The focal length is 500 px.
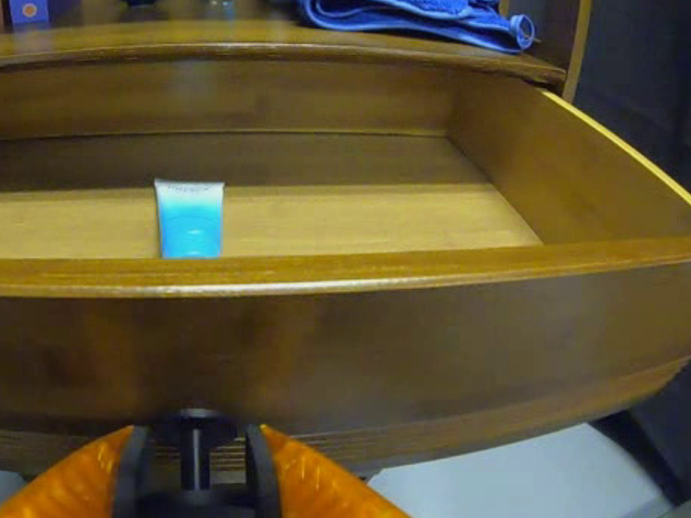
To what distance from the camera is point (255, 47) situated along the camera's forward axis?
0.268 meters

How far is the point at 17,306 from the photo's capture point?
0.322 feet

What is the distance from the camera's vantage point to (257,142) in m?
0.407

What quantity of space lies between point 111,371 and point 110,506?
4.4 cm

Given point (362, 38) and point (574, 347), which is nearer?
point (574, 347)

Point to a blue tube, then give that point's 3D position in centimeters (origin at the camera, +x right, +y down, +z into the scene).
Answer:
(189, 219), at (-9.2, -2.7, 28.4)

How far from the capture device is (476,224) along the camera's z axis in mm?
357

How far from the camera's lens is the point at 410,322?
0.132 meters

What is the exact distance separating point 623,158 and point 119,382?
0.917ft

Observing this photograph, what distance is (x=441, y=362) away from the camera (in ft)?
0.485

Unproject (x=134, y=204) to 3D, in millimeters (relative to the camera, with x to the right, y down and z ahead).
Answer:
(-143, -43, 317)

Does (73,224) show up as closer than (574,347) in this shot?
No

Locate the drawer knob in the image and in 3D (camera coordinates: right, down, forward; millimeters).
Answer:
(193, 435), at (-41, 60, 133)

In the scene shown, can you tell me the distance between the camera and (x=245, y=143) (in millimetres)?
403

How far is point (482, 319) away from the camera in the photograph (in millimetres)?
139

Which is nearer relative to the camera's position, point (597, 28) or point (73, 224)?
point (73, 224)

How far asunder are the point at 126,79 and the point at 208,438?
1.120 ft

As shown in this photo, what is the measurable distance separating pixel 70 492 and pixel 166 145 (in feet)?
1.155

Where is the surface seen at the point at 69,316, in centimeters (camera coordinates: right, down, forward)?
(-6.4, 1.7, 10.4)

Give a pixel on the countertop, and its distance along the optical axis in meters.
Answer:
(193, 38), 0.266 meters
